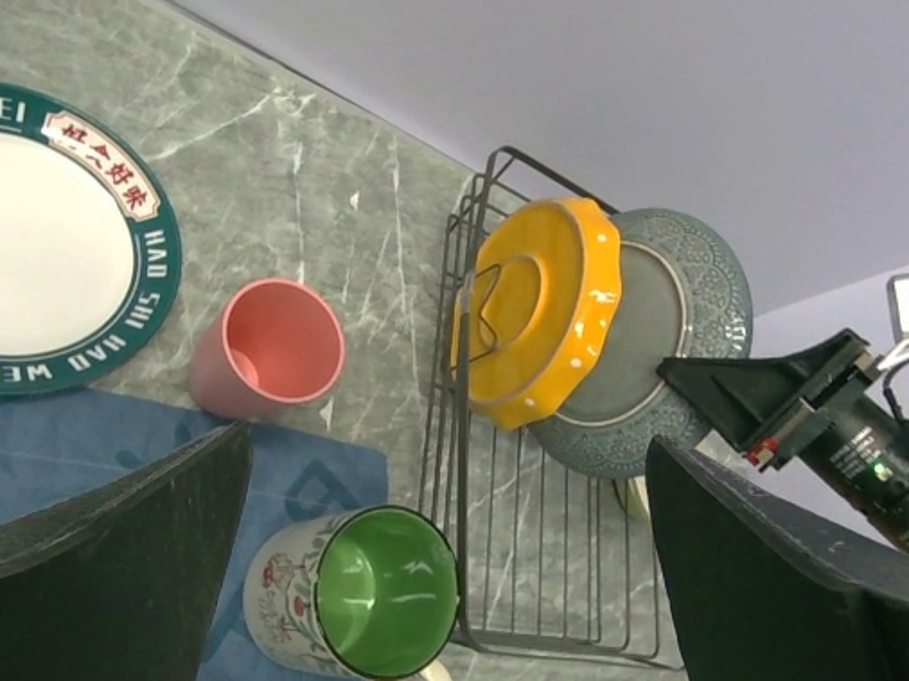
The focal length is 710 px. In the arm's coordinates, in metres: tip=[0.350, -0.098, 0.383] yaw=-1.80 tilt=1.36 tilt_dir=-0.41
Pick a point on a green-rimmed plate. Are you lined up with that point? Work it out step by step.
Green-rimmed plate: pixel (42, 239)
Where the gripper would land if it went straight down: (67, 577)
Offset right in the image ~ -0.061 m
Offset up in the image ~ 0.203 m
Image right, in the arm's axes = (cos(yaw), sin(yaw)) = (cos(-1.80), sin(-1.80)) = (-0.227, -0.974)
Image up, in the arm's axes = (-sin(yaw), cos(yaw)) = (0.974, -0.227)
Move = offset right * image right + offset up * image up = -0.061 * (-0.227, -0.974) + 0.203 * (0.974, -0.227) = (0.212, 0.013) m
New position = tip + move = (0.350, -0.098) + (0.212, 0.013) = (0.562, -0.085) m
Distance to move = sqrt(0.212**2 + 0.013**2) = 0.212 m
Lined up (within 0.02 m)? 0.212 >= 0.02, so no
